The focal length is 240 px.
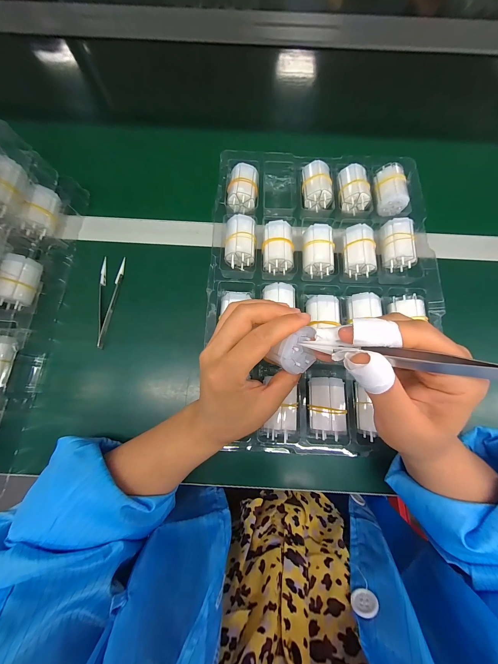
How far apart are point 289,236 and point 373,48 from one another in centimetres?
135.0

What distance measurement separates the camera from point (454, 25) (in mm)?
901

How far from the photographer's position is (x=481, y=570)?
0.652 ft

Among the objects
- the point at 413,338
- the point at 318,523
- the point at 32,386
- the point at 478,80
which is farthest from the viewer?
the point at 478,80

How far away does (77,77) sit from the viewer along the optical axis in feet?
3.09

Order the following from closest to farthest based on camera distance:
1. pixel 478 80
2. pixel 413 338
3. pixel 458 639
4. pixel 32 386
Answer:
pixel 413 338 → pixel 458 639 → pixel 32 386 → pixel 478 80

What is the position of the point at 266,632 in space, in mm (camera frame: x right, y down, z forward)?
(12, 197, 159)

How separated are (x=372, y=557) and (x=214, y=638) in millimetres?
152

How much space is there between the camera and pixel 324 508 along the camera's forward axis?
0.942 ft

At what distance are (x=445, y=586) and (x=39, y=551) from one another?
336mm

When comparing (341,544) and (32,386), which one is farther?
(32,386)

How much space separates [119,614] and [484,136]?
192.4cm

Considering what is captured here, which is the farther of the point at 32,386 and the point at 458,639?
the point at 32,386

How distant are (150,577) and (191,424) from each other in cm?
12.0

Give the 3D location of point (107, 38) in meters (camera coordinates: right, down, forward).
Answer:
(-0.489, -1.019, 0.836)

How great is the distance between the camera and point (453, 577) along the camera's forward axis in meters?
0.21

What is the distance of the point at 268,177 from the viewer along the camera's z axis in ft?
1.23

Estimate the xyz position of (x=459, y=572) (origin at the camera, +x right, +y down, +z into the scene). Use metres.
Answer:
(0.186, 0.212, 0.213)

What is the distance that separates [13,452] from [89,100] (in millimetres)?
1400

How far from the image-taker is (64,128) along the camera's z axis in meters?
1.06

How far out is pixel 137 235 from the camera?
433mm

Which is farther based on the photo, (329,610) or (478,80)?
(478,80)

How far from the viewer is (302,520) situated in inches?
10.21
